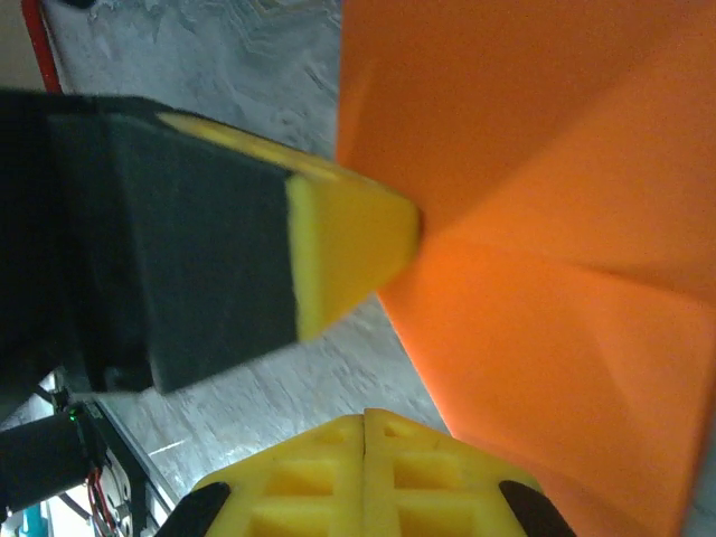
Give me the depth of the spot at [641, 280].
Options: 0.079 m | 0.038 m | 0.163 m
0.079 m
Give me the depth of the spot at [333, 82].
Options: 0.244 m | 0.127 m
0.127 m
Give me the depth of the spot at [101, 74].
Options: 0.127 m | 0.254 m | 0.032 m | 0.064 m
0.254 m
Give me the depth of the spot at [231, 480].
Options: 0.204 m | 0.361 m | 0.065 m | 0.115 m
0.065 m
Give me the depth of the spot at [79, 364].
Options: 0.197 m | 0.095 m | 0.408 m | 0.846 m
0.095 m
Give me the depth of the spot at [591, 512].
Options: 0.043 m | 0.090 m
0.090 m
